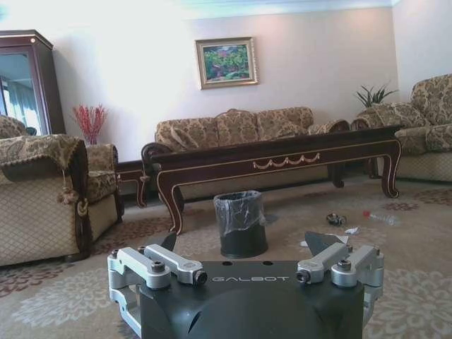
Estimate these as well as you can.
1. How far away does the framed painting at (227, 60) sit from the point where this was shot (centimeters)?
The camera is 372.5 centimeters from the framed painting at (227, 60).
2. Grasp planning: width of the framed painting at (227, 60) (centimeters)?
It measures about 77.7 centimeters.
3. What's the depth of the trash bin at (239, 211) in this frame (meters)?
1.196 meters or so.
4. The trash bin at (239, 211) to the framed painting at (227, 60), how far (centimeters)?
About 303.9 centimeters apart.
